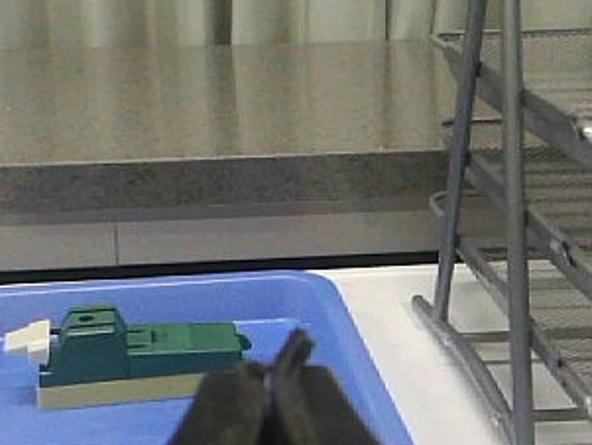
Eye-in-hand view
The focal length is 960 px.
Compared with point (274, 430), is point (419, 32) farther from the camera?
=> Yes
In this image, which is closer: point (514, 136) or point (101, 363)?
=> point (514, 136)
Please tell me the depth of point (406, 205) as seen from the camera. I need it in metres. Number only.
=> 0.764
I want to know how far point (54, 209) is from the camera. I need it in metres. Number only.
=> 0.735
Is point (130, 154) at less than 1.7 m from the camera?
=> Yes
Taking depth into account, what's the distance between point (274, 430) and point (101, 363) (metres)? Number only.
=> 0.461
